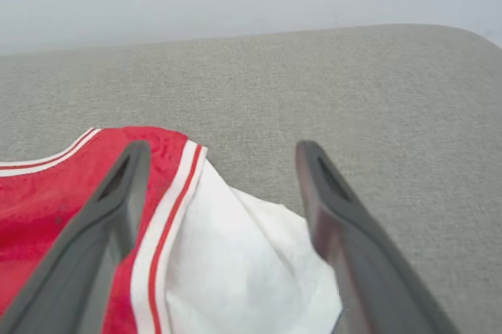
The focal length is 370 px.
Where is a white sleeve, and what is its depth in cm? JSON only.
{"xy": [253, 306], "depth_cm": 18.4}
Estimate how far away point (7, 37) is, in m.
0.622
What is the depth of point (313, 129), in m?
0.286
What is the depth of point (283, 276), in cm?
19.5
